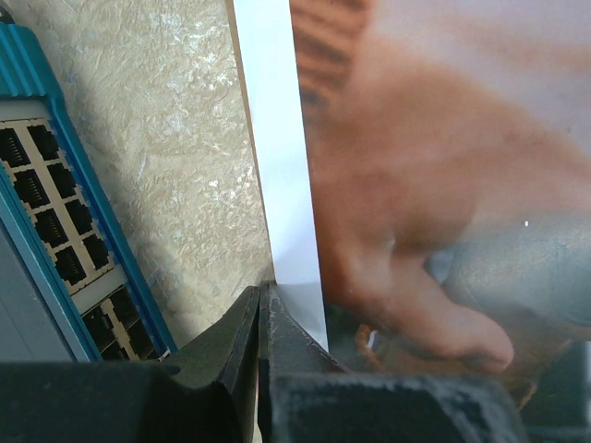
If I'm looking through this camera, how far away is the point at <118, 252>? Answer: 6.0 inches
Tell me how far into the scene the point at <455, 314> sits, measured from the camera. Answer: 5.2 inches
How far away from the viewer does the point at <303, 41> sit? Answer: 4.7 inches
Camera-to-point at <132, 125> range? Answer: 5.6 inches
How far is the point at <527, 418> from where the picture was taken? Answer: 5.4 inches
